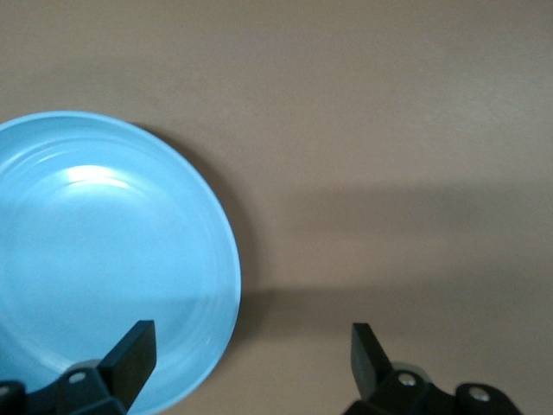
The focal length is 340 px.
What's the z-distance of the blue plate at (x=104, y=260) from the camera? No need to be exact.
The depth is 22 centimetres.
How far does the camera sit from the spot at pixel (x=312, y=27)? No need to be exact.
Looks like 20 centimetres.
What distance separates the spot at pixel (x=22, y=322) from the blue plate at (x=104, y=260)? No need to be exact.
They're about 7 centimetres apart.
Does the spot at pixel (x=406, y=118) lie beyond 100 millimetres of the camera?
yes
